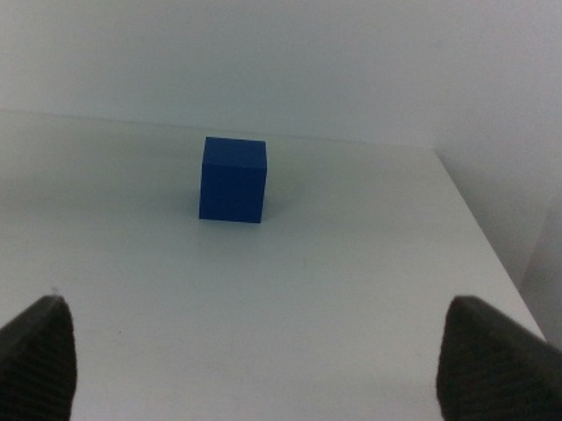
From fingertips to the blue cube at (233, 181), what's the distance? I need it in cm. Just the number.
35.1
